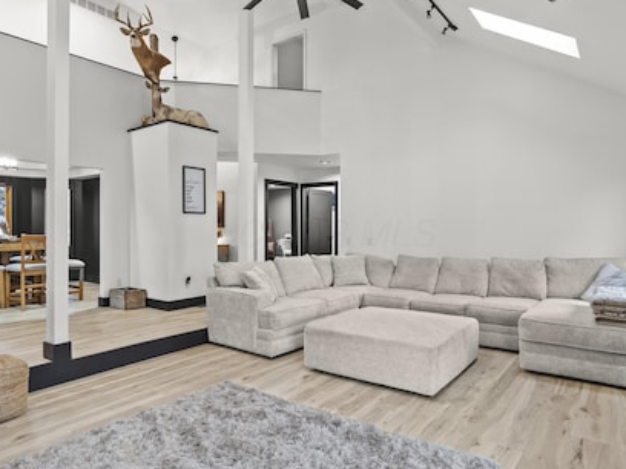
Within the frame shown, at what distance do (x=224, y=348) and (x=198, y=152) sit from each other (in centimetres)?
291

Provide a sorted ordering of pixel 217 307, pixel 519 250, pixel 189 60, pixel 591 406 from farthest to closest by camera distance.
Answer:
pixel 189 60 > pixel 519 250 > pixel 217 307 > pixel 591 406

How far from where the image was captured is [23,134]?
5.41 m

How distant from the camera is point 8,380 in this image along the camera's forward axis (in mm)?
2905

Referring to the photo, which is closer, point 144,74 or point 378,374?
point 378,374

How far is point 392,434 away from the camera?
8.56 ft

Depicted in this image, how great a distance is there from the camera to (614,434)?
101 inches

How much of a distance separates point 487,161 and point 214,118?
406 centimetres

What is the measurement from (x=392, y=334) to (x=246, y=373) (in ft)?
4.24

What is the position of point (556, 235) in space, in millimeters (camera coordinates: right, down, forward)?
(2986, 8, 5214)

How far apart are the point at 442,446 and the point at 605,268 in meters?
3.16

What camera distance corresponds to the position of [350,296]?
16.8ft

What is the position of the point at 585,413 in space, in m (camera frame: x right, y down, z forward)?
(1.86, 1.21, 2.89)

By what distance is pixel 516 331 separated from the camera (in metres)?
4.23

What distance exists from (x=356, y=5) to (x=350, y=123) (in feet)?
10.1

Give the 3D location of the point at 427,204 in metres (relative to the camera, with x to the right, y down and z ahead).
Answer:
(1.66, -0.43, 6.23)

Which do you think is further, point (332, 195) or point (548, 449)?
point (332, 195)

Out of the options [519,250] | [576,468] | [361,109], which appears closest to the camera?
[576,468]

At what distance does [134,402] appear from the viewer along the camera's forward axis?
320 cm

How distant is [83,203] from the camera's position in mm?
8624

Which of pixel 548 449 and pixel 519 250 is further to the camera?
pixel 519 250

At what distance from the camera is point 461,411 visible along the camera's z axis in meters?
2.96

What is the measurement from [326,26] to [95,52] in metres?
3.56
